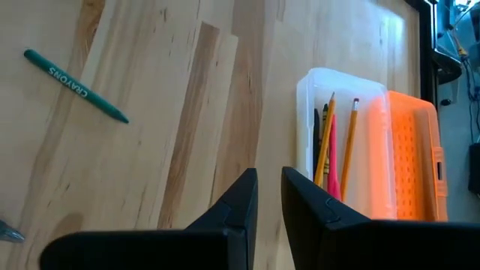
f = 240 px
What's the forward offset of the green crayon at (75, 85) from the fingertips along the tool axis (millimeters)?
Depth-wise, along the approach, the green crayon at (75, 85) lies in front of the fingers by 100 millimeters.
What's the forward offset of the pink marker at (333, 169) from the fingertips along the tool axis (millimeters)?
Depth-wise, along the approach, the pink marker at (333, 169) lies in front of the fingers by 162 millimeters.
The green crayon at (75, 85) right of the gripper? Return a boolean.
false
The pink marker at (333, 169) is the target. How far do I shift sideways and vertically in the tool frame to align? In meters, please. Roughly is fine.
The in-plane displacement from the gripper axis to the pink marker at (333, 169) amounts to 0.10 meters right and 0.08 meters down.
